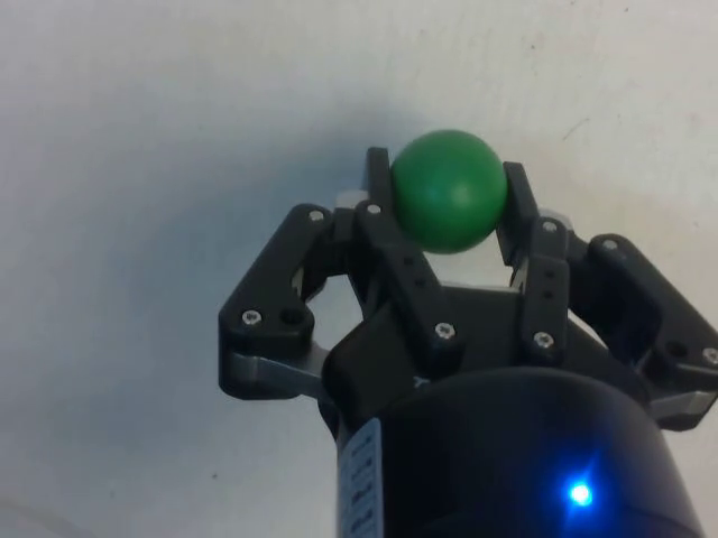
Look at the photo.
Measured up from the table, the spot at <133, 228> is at 0.000 meters.
